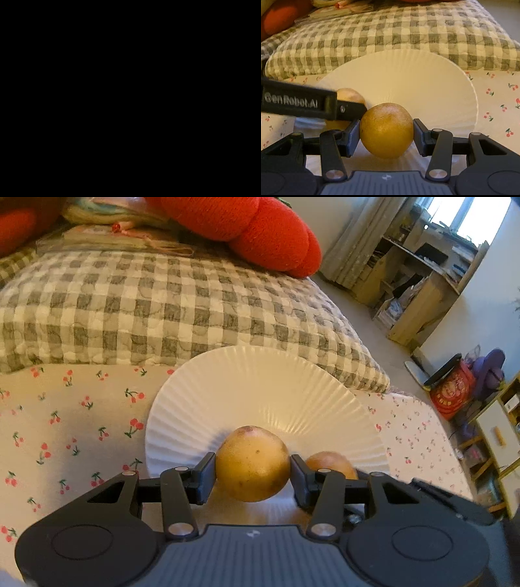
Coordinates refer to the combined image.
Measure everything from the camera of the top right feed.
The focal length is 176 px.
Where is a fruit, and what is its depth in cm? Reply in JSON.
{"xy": [387, 130], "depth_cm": 12.1}
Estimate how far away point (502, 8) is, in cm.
142.1
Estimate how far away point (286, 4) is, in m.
0.479
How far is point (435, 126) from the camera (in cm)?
17.3
